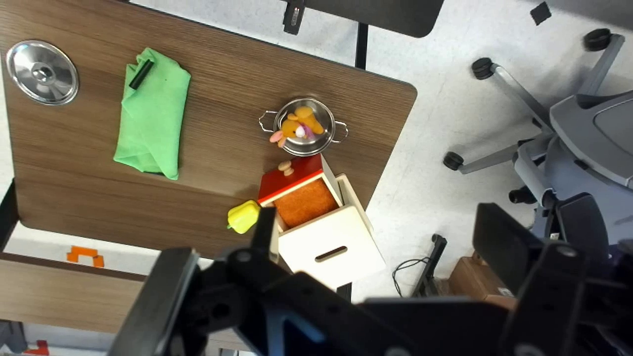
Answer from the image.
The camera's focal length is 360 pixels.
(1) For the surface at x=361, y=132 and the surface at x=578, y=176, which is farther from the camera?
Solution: surface at x=578, y=176
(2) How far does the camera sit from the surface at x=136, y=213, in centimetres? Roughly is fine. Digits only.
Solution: 68
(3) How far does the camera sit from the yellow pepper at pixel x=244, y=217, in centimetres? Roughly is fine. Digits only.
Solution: 65
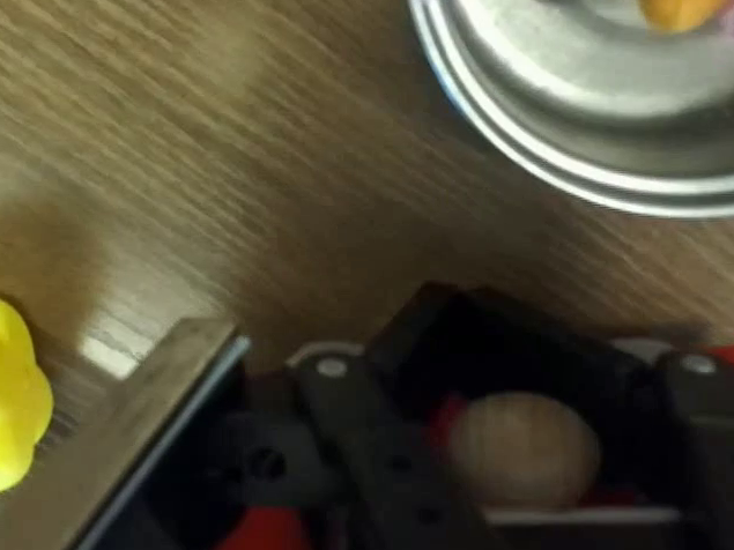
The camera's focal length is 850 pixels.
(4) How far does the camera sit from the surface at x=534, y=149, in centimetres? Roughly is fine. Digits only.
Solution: 15
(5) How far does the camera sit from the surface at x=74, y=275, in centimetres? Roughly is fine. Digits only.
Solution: 18
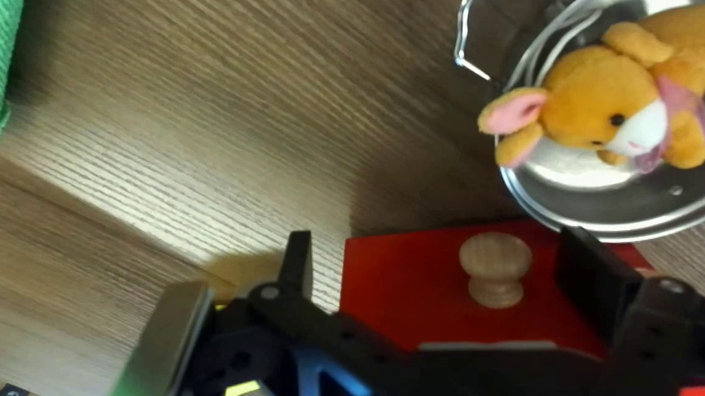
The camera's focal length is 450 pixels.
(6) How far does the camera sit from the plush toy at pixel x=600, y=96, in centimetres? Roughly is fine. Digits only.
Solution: 13
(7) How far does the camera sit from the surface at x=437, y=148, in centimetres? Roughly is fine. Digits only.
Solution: 19
